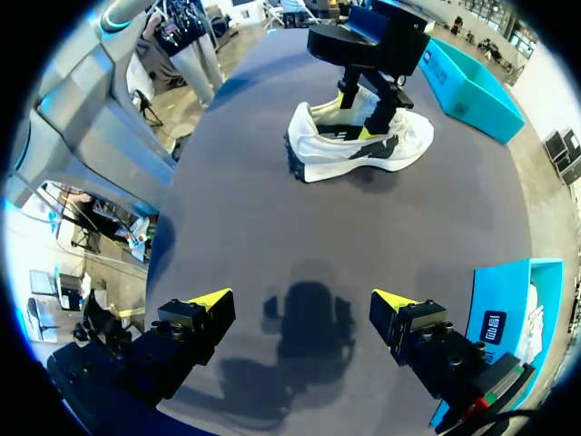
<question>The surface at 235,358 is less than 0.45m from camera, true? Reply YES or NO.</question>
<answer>YES.</answer>
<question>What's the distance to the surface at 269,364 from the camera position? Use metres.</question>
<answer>It's 0.238m away.</answer>
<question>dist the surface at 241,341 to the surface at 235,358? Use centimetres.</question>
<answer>About 3.8cm.</answer>
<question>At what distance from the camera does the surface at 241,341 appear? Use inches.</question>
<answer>9.9in or so.</answer>
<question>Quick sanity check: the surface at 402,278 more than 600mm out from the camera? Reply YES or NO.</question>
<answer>NO.</answer>
